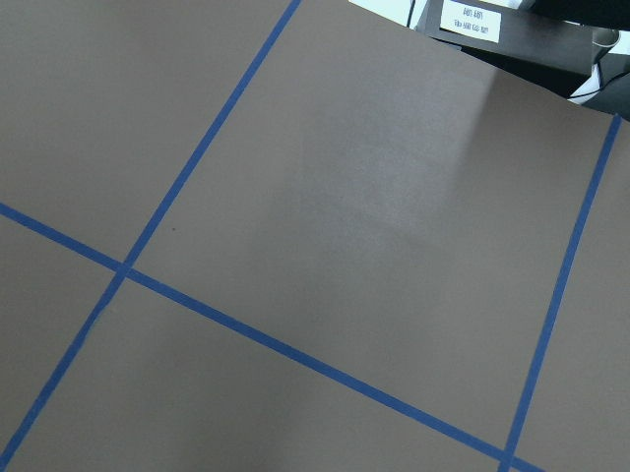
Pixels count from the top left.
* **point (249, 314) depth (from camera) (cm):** 44
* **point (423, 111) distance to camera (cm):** 52
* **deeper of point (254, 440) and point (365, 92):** point (365, 92)
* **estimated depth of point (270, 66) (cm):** 52
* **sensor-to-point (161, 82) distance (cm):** 50
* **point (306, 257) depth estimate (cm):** 46
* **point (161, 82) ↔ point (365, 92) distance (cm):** 23
